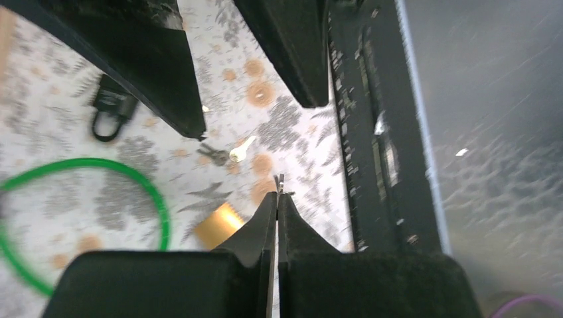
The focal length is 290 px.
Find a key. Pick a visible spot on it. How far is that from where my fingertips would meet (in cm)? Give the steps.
Where the fingertips would meet: pixel (278, 197), depth ≈ 14.9 cm
Key: pixel (218, 155), depth ≈ 39.9 cm
Ahead = object depth - fingertip depth = 39.9 - 14.9 = 25.0 cm
Right of the fingertips ≈ -8.8 cm
Down from the fingertips ≈ -2.8 cm
Distance = √(ahead² + right² + down²) = √(25.0² + (-8.8)² + (-2.8)²) = 26.7 cm
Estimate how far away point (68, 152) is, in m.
0.39
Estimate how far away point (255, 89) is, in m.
0.42
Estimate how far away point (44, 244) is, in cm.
36.4
